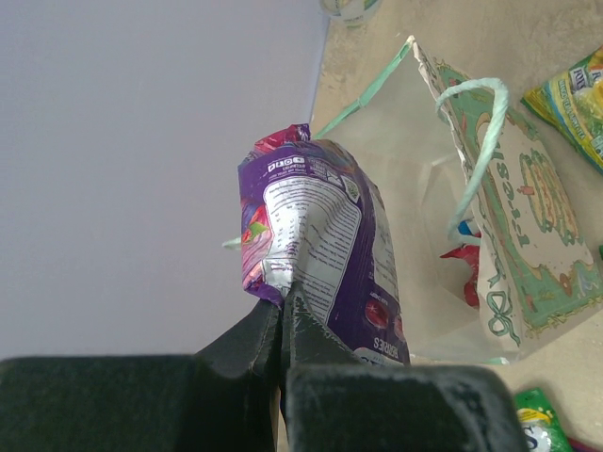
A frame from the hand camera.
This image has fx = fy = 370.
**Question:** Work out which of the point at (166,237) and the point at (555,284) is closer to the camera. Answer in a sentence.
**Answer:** The point at (166,237) and the point at (555,284) differ in depth, and the closer of them is the point at (555,284).

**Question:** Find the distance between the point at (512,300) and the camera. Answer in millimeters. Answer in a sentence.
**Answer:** The point at (512,300) is at a depth of 201 millimetres.

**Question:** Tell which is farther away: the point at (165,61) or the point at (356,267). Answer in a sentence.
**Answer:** Given the point at (165,61) and the point at (356,267), the farther one from the lens is the point at (165,61).

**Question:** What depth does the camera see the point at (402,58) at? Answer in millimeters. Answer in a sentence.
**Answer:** The camera's distance to the point at (402,58) comes out to 243 millimetres.

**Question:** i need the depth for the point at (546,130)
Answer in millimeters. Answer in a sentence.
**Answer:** The point at (546,130) appears at a camera distance of 408 millimetres.

